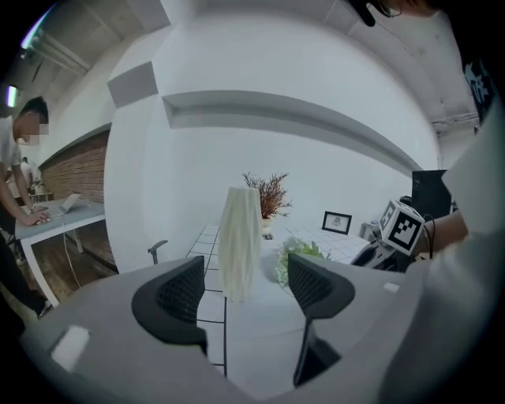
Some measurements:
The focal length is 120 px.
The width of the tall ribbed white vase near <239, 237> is 6.3 centimeters.
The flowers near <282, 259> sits 26.0 centimeters from the camera.
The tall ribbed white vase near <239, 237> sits 15.9 centimeters from the camera.
